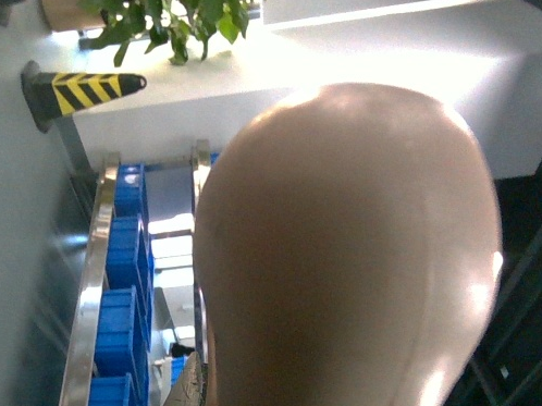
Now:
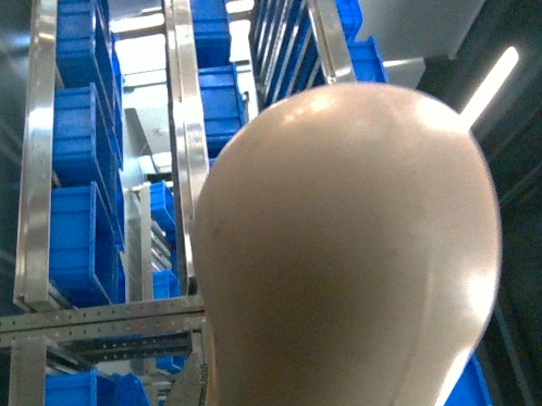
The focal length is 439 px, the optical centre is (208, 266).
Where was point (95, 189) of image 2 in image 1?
[128, 380]
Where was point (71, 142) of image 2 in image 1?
[111, 335]
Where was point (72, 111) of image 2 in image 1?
[114, 309]
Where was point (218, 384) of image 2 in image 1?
on the gripper
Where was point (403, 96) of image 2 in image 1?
on the gripper
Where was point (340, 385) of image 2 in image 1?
on the gripper
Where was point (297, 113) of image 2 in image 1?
on the gripper
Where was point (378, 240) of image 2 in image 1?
on the gripper
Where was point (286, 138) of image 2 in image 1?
on the gripper
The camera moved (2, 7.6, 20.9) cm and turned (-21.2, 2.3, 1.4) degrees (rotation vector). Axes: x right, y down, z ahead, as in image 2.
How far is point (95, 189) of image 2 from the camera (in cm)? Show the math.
In image 1: (128, 380)
Lens distortion: small
With the camera's turn undone = (128, 380) rotated by (21.2, -2.3, -1.4) degrees = (113, 217)
Parallax in y = 217 - 189 = 28 px
Pixels from centre = 217 - 266 = -49 px
Depth = (focal length · move down - pixels from centre · move ahead) / parallax = (439 · 7.6 - (-49) · 20.9) / 28 = (3336.4 - (-1024.1)) / 28 = 4360.5 / 28 = 155.7 cm
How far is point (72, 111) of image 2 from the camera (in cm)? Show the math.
In image 1: (114, 309)
Lens distortion: small
With the camera's turn undone = (114, 309) rotated by (21.2, -2.3, -1.4) degrees = (91, 146)
Parallax in y = 146 - 111 = 35 px
Pixels from centre = 146 - 266 = -120 px
Depth = (focal length · move down - pixels from centre · move ahead) / parallax = (439 · 7.6 - (-120) · 20.9) / 35 = (3336.4 - (-2508)) / 35 = 5844.4 / 35 = 167.0 cm
